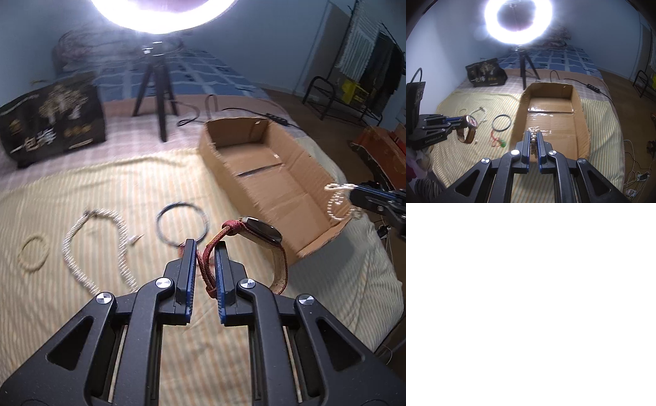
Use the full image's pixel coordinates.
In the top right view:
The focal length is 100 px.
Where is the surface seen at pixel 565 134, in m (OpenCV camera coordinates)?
(0.095, 0.074, 0.255)

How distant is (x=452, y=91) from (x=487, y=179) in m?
0.75

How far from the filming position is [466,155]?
9.17 inches

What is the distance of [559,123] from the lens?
0.931ft

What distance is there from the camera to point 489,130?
295mm

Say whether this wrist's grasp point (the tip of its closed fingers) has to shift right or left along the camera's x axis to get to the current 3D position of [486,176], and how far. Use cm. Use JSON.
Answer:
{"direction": "left", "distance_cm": 3.4}

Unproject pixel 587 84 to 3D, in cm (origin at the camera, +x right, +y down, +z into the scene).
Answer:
(27.2, -11.6, 40.3)

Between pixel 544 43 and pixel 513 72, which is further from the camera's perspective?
pixel 544 43

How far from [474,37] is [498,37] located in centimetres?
53.4

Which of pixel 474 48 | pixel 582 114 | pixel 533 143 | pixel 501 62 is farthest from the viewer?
pixel 501 62

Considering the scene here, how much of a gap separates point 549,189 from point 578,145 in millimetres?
136

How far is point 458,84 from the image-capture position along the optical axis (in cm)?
57.1

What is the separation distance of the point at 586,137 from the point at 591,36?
1609 millimetres

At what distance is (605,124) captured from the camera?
255 millimetres

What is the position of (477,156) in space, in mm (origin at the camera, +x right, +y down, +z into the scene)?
(-164, 146, 234)

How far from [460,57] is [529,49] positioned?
2.584 feet

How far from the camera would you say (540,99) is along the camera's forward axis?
1.185ft

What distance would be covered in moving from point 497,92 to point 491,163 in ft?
1.36

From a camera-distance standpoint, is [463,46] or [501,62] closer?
[463,46]

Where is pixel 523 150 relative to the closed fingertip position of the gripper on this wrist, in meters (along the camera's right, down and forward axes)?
(-0.008, 0.001, -0.047)

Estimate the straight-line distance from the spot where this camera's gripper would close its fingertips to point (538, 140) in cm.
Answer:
2.7

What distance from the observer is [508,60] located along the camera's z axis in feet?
2.65

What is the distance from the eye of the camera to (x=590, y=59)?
760 mm

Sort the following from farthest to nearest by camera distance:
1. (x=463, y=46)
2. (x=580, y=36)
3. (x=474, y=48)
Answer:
(x=580, y=36) → (x=474, y=48) → (x=463, y=46)

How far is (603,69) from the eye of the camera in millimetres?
1249

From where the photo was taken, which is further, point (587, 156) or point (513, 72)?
point (513, 72)

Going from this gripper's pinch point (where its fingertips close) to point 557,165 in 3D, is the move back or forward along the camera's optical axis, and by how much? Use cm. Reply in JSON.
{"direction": "back", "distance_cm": 6.6}
